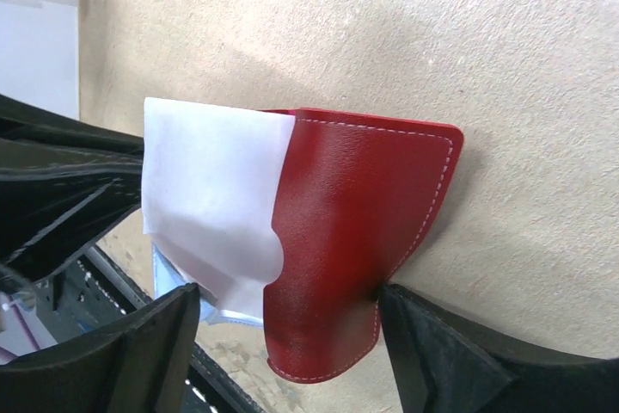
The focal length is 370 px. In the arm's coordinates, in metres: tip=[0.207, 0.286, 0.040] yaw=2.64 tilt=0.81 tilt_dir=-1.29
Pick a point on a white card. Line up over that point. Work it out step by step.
White card: at (207, 189)
Going straight down, the gripper lands at: (288, 302)
Error right in the picture ≈ -0.025 m
Error up in the picture ≈ 0.045 m
Picture right, in the arm's axes = (cos(yaw), sin(yaw)) = (cos(2.64), sin(2.64)) = (-0.877, 0.481)
Picture up, in the arm's axes = (-sin(yaw), cos(yaw)) = (-0.481, -0.877)
Move = error right × picture right + error up × picture up = -0.025 × (-0.877, 0.481) + 0.045 × (-0.481, -0.877) = (0.000, -0.051) m
New position = tip + move = (0.207, 0.286) + (0.000, -0.051) = (0.207, 0.235) m
Distance to move = √(0.000² + (-0.051)²) = 0.051 m
Lined up before moving (within 0.02 m)? 0.051 ≥ 0.02, so no
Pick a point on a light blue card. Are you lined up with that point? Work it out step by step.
Light blue card: at (168, 277)
Going straight down, the gripper lands at: (288, 302)
Error right in the picture ≈ -0.048 m
Error up in the picture ≈ 0.006 m
Picture right, in the arm's axes = (cos(yaw), sin(yaw)) = (cos(2.64), sin(2.64)) = (-0.877, 0.481)
Picture up, in the arm's axes = (-sin(yaw), cos(yaw)) = (-0.481, -0.877)
Move = error right × picture right + error up × picture up = -0.048 × (-0.877, 0.481) + 0.006 × (-0.481, -0.877) = (0.039, -0.028) m
New position = tip + move = (0.207, 0.286) + (0.039, -0.028) = (0.246, 0.258) m
Distance to move = √(0.039² + (-0.028)²) = 0.048 m
Lined up (within 0.02 m)? 0.048 ≥ 0.02, so no
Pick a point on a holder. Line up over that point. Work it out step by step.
Holder: at (353, 223)
Going straight down, the gripper lands at: (288, 302)
Error right in the picture ≈ 0.028 m
Error up in the picture ≈ 0.036 m
Picture right, in the arm's axes = (cos(yaw), sin(yaw)) = (cos(2.64), sin(2.64)) = (-0.877, 0.481)
Picture up, in the arm's axes = (-sin(yaw), cos(yaw)) = (-0.481, -0.877)
Move = error right × picture right + error up × picture up = 0.028 × (-0.877, 0.481) + 0.036 × (-0.481, -0.877) = (-0.042, -0.018) m
New position = tip + move = (0.207, 0.286) + (-0.042, -0.018) = (0.165, 0.268) m
Distance to move = √((-0.042)² + (-0.018)²) = 0.046 m
Lined up before moving (within 0.02 m)? 0.046 ≥ 0.02, so no
